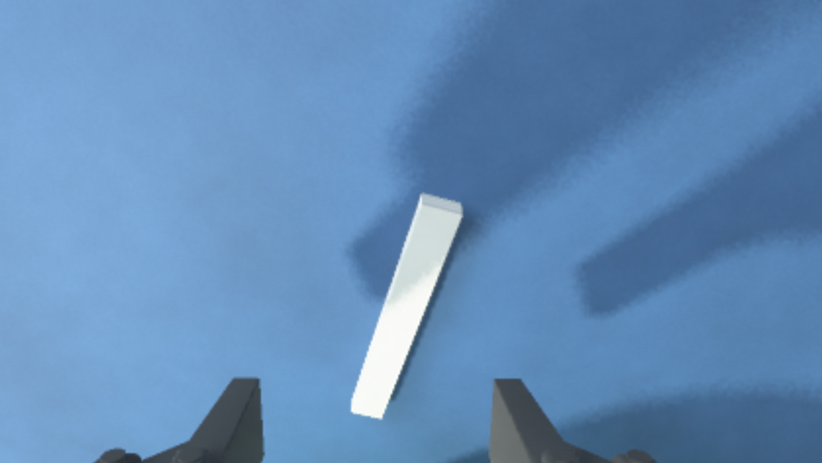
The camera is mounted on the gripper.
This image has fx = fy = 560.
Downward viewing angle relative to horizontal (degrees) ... 59
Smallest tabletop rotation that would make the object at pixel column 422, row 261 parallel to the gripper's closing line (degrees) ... 76
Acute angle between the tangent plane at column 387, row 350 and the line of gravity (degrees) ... 90
